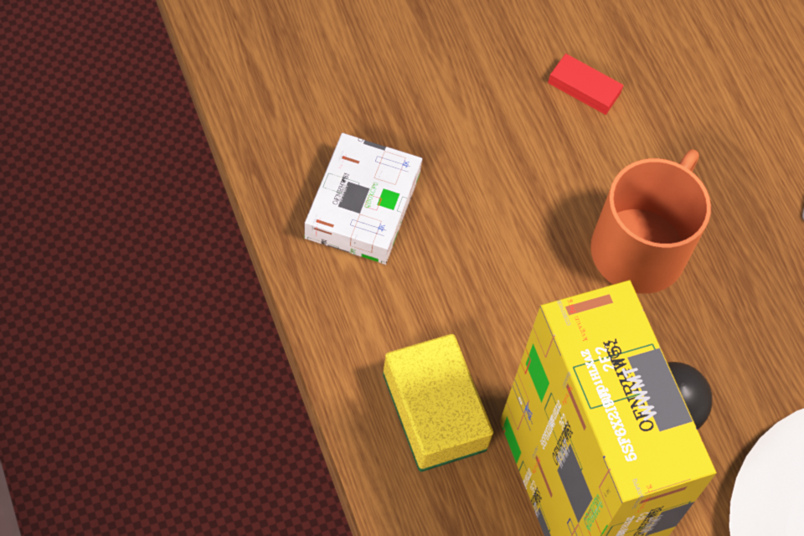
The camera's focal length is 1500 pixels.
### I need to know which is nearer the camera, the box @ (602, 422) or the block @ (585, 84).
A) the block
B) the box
B

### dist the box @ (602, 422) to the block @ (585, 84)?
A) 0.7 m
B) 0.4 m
B

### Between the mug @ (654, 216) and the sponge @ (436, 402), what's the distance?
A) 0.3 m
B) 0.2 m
A

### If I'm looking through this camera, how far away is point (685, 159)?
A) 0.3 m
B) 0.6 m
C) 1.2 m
C

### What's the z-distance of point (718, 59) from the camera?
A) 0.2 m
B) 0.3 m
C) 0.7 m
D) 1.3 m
D

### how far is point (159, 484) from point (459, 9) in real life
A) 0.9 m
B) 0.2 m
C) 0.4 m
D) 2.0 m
A

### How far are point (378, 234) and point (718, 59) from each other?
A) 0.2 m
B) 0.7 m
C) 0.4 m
C

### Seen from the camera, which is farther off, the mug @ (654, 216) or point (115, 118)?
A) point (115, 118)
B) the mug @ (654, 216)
A

